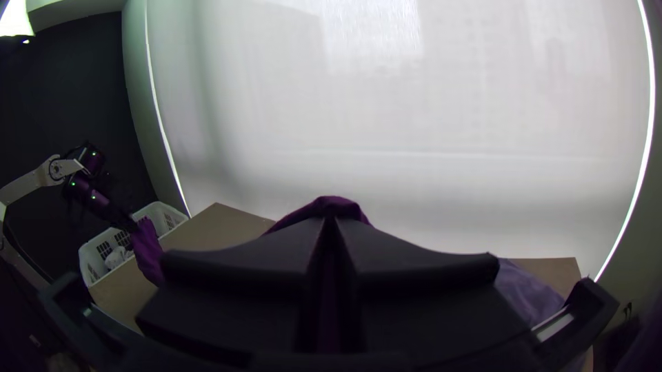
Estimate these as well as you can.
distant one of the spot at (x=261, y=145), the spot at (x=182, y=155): The spot at (x=182, y=155).
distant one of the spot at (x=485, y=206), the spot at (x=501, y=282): The spot at (x=485, y=206).
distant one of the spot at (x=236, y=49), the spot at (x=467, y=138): The spot at (x=236, y=49).
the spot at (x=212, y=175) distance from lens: 34.4 inches.
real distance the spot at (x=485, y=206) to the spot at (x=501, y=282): 7.4 inches.
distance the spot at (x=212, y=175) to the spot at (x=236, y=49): 20.3 inches.
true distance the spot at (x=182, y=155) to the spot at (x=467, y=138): 43.7 inches.
